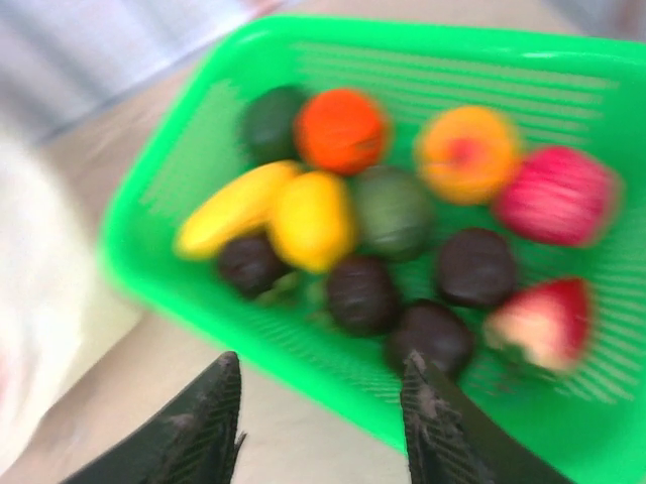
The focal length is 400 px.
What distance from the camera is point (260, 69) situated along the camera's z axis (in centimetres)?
36.6

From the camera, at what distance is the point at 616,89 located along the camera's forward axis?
0.789ft

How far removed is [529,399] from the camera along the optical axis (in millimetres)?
250

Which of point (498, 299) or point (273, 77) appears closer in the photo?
point (498, 299)

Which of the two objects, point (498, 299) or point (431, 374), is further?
point (498, 299)

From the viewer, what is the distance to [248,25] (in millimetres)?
352

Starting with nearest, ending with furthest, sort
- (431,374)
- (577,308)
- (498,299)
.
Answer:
(431,374) < (577,308) < (498,299)

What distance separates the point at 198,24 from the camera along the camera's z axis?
52.8 centimetres

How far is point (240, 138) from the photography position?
0.370 meters

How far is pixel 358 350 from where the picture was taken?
0.303 meters

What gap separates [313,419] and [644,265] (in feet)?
0.779

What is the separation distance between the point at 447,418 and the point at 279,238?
0.251m

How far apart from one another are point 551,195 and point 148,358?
35.7cm

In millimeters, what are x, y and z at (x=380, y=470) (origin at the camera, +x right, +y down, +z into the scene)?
(42, 161, 276)

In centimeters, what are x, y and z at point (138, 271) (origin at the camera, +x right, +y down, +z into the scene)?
(-13.8, 2.4, 30.1)

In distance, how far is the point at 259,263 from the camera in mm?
310

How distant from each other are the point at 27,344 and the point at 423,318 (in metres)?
0.369

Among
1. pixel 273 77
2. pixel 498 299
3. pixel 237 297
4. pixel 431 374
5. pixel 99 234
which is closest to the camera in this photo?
pixel 431 374

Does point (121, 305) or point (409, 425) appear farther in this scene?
point (121, 305)

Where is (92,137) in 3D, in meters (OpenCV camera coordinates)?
(-0.308, -0.138, 0.533)

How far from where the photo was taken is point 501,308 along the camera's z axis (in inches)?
9.95

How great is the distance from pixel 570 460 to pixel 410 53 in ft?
0.892

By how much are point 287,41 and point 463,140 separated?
0.606 feet
